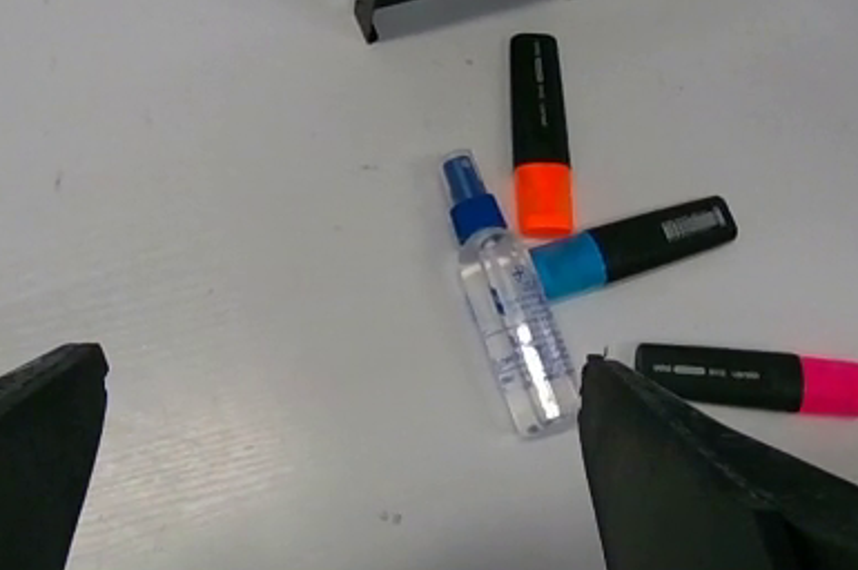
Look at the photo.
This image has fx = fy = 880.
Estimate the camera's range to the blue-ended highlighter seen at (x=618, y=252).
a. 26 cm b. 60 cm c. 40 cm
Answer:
c
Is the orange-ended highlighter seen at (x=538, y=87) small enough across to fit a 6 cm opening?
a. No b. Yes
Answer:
b
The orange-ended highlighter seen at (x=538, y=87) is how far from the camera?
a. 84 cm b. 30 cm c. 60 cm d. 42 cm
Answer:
d
